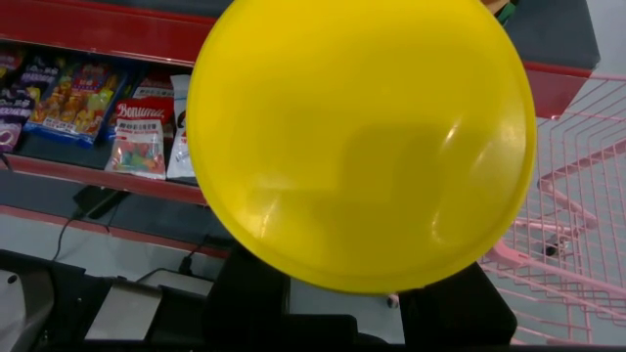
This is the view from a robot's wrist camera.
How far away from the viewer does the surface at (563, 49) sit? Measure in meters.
About 0.227 m from the camera.
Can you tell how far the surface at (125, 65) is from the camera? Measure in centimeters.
Depth: 73.8 cm.
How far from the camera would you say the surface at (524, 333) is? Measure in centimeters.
92.5 cm from the camera.
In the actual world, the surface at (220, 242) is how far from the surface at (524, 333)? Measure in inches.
~37.5 in
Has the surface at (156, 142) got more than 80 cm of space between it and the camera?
no
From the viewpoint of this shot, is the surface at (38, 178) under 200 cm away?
yes
